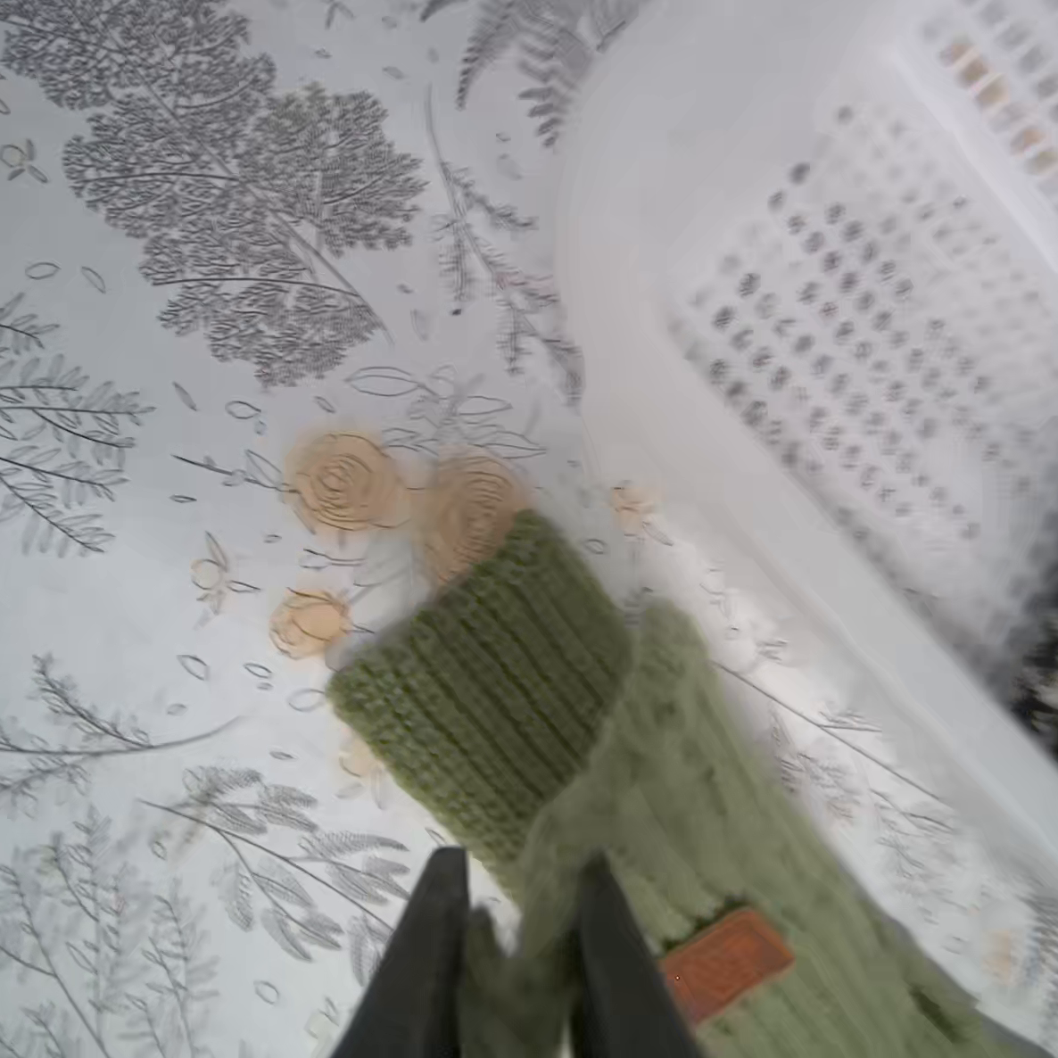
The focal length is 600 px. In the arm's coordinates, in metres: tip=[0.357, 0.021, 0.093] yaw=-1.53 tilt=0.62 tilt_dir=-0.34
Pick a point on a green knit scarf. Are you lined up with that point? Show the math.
Green knit scarf: at (505, 762)
Going straight down, the gripper lands at: (435, 741)
Error right in the picture ~ 0.020 m
Error up in the picture ~ -0.007 m
Picture right, in the arm's axes = (cos(yaw), sin(yaw)) = (cos(-1.53), sin(-1.53)) = (0.041, -0.999)
Picture up, in the arm's axes = (-sin(yaw), cos(yaw)) = (0.999, 0.041)
Move = error right * picture right + error up * picture up = 0.020 * (0.041, -0.999) + (-0.007) * (0.999, 0.041) = (-0.006, -0.020) m
New position = tip + move = (0.357, 0.021) + (-0.006, -0.020) = (0.351, 0.001) m
Length of the move = sqrt((-0.006)**2 + (-0.020)**2) = 0.021 m
Lined up (within 0.02 m)? 0.021 >= 0.02, so no
